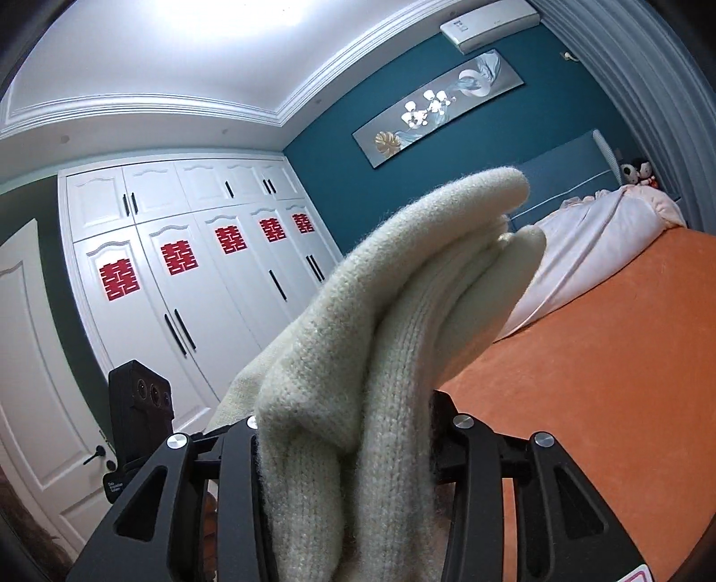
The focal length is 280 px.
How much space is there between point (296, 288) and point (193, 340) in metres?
0.84

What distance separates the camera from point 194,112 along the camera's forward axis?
139.8 centimetres

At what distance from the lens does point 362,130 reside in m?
2.07

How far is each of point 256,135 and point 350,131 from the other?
856 mm

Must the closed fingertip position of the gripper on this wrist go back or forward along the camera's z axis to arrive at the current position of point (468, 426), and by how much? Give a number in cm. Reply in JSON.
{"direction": "back", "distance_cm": 5.3}

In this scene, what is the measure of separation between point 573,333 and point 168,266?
179.9 cm

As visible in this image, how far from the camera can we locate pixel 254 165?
214.7 centimetres

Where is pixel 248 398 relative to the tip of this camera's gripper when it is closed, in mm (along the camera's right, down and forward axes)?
(-61, 16, 9)

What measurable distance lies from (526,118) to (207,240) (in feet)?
7.52

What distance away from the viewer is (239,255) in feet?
5.41

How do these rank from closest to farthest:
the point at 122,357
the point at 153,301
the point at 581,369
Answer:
the point at 581,369
the point at 122,357
the point at 153,301

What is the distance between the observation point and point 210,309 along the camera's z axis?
1358mm

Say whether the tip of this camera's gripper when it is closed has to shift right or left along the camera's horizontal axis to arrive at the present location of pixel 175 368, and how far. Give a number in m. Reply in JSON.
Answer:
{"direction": "left", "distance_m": 0.856}

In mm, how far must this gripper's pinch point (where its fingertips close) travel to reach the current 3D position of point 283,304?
1698

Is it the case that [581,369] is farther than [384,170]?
No

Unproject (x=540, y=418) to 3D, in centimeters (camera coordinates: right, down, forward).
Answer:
(39.4, 24.9, 47.0)

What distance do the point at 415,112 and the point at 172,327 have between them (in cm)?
220.9

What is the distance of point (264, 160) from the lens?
2268mm

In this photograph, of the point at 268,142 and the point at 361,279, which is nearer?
the point at 361,279

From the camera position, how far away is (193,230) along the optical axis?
1452 mm

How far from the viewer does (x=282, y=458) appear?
0.06 meters

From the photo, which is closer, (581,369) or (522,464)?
(522,464)

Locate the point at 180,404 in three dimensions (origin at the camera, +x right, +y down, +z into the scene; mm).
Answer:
(-811, 462, 1020)

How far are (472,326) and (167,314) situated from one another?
1.45 metres

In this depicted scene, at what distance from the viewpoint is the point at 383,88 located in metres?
1.87

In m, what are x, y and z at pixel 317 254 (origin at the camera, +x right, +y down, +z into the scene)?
(-0.327, -0.395, 2.235)

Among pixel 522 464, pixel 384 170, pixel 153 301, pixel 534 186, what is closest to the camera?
pixel 522 464
